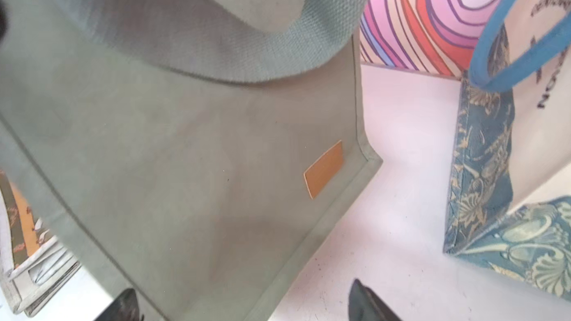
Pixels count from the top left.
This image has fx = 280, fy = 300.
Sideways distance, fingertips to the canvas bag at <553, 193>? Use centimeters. 23.8 cm right.
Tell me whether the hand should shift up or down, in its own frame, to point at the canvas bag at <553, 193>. Down.
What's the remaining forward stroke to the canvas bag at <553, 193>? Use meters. ~0.117 m.
